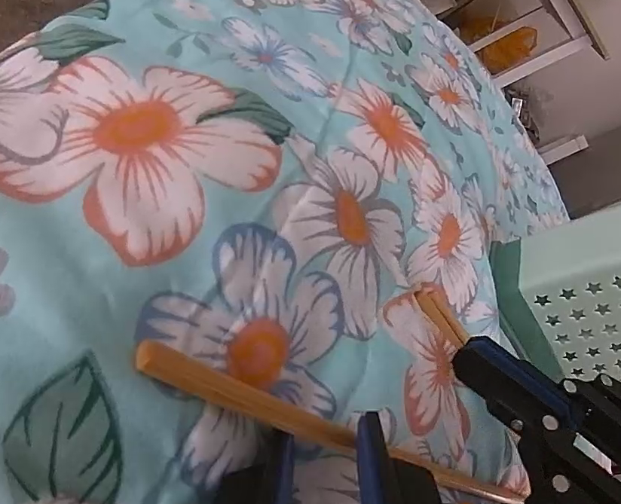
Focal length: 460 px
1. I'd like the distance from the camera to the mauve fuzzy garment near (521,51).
I don't see the mauve fuzzy garment anywhere in the frame.
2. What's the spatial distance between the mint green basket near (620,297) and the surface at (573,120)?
Looks like 226.3 cm.
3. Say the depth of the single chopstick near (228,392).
The camera is 9.1 cm from the single chopstick near (228,392).
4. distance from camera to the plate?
This image doesn't seem to have a plate in it.
